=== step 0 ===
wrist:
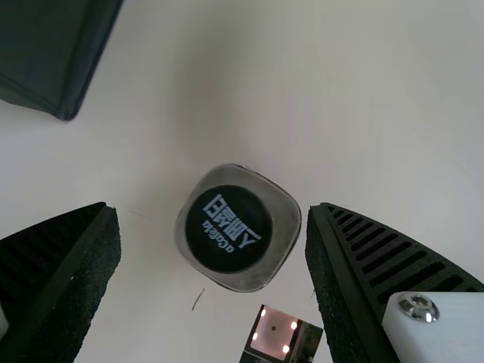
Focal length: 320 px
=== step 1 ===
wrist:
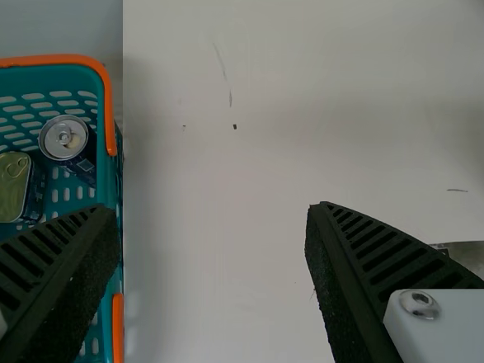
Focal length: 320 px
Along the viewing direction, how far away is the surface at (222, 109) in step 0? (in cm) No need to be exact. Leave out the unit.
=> 31
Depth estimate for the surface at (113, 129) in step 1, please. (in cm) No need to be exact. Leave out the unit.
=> 30
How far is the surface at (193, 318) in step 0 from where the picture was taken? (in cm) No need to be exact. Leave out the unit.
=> 29
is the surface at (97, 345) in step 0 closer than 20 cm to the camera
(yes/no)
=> No.
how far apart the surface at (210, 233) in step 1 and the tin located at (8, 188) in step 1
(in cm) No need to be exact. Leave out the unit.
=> 31
